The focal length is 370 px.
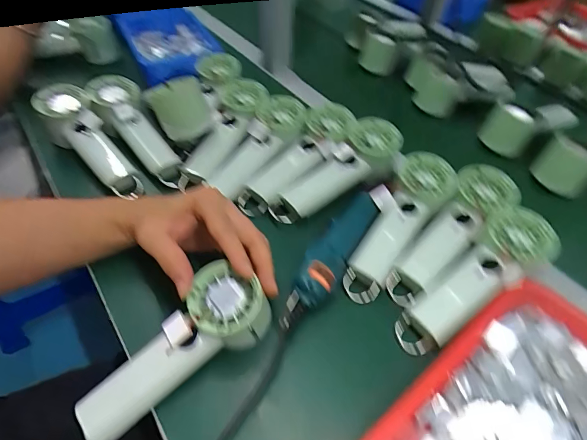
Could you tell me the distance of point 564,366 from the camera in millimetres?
336

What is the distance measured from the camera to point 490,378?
1.077ft

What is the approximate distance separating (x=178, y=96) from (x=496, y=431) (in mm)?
482

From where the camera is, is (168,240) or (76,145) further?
(76,145)

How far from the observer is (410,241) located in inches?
16.24

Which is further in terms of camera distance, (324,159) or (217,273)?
(324,159)

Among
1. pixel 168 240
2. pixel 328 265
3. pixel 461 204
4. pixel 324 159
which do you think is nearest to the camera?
pixel 168 240

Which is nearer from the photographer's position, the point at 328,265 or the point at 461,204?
the point at 328,265

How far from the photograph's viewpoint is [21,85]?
59.7 centimetres

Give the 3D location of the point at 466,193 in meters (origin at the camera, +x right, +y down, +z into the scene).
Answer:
(0.193, -0.030, 0.415)

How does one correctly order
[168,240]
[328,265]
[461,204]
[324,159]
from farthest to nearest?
[324,159] → [461,204] → [328,265] → [168,240]

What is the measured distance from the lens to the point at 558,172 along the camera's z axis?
52.5 centimetres

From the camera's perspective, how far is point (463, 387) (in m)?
0.322

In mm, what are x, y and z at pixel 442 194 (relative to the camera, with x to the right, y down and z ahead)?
(170, -29, 424)

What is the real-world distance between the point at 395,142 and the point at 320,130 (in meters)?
0.100

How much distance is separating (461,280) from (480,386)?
0.099m

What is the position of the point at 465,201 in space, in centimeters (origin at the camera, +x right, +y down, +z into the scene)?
(19.3, -2.0, 41.7)

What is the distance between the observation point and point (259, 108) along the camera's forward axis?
0.529 m

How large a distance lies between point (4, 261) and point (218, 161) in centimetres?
27.4

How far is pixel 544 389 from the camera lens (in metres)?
0.323

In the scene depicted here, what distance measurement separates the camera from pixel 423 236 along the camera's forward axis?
417 mm

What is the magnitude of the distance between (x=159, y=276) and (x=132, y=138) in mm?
215

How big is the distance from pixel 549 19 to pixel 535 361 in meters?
0.893
